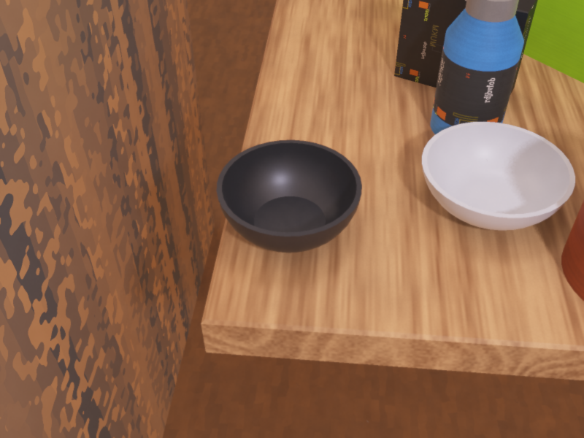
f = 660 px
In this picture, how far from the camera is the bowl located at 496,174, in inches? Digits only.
16.6
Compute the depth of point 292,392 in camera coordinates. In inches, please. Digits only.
41.5
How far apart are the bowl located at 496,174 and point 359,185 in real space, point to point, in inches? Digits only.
4.1
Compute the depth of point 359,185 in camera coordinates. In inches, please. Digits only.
14.6
